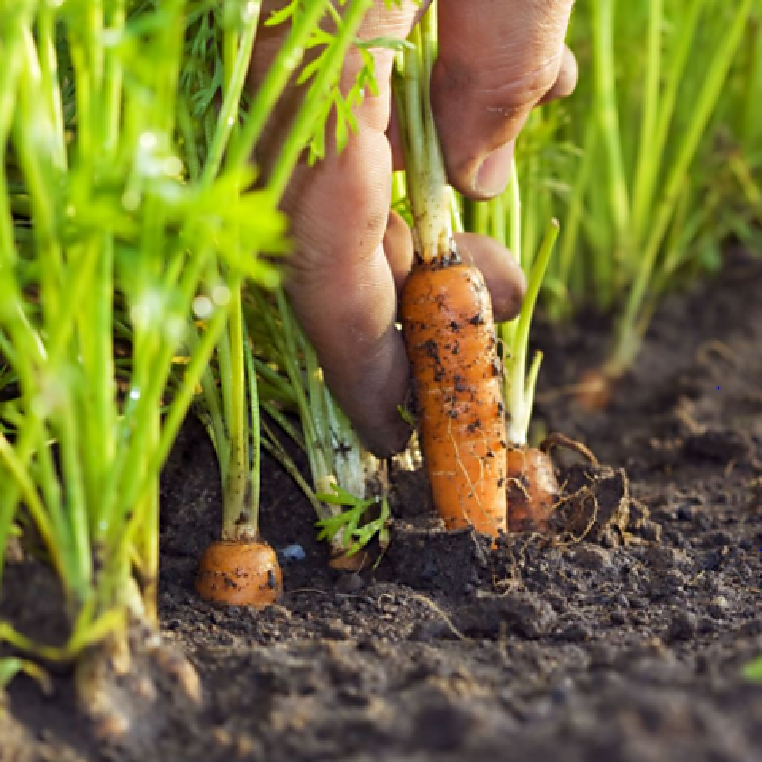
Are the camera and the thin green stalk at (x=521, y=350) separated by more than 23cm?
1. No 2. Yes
2
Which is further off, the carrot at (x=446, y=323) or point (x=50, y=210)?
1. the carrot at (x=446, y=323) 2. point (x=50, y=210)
1
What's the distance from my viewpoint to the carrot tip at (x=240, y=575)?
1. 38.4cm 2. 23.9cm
1
